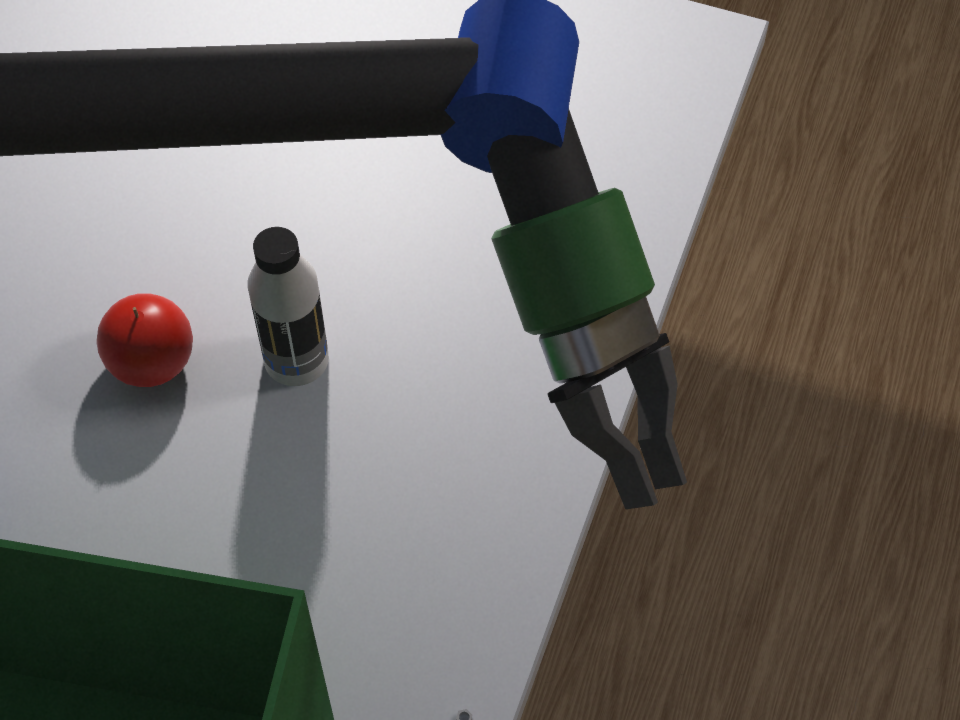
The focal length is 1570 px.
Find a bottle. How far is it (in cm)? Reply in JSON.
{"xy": [287, 309], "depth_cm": 106.5}
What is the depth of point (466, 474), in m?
1.113
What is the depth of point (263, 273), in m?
1.050
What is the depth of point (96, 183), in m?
1.248
